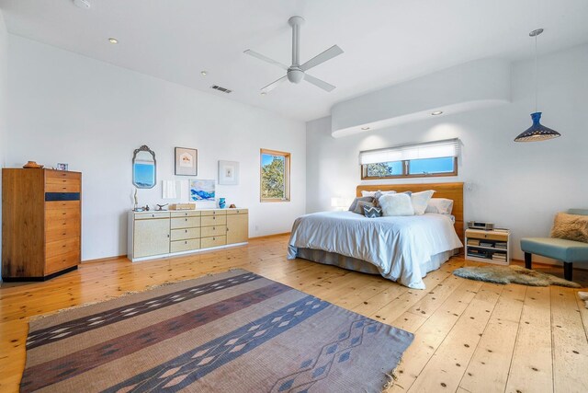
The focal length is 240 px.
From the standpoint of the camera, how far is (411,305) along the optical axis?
2363 mm

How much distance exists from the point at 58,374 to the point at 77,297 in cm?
136

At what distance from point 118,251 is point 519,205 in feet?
21.2

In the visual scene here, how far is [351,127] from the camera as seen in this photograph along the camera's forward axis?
5.27 meters

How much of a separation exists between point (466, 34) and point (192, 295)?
4511 millimetres

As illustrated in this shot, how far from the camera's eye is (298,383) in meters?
1.38

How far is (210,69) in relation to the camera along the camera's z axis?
399cm

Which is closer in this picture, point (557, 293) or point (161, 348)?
point (161, 348)

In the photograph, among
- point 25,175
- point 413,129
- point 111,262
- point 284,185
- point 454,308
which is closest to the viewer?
point 454,308

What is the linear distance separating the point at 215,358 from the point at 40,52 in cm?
461

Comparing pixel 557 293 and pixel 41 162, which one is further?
pixel 41 162

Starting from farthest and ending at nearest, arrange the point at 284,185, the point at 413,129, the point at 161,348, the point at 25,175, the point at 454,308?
the point at 284,185 > the point at 413,129 > the point at 25,175 > the point at 454,308 > the point at 161,348

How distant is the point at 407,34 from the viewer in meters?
3.06

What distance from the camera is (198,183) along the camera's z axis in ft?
16.1

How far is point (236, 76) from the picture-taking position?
4.25 metres

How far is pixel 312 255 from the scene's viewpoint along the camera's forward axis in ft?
12.7

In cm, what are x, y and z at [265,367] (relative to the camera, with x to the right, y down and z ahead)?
(-17, 106, 151)

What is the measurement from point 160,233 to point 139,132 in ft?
5.78

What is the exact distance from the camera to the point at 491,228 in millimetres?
3846

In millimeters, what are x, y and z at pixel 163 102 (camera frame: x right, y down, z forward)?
(-2374, -1699, 4426)

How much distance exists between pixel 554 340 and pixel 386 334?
1215 millimetres

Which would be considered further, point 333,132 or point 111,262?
point 333,132

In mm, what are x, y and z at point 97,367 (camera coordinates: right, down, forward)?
(-1210, 1054, 1506)
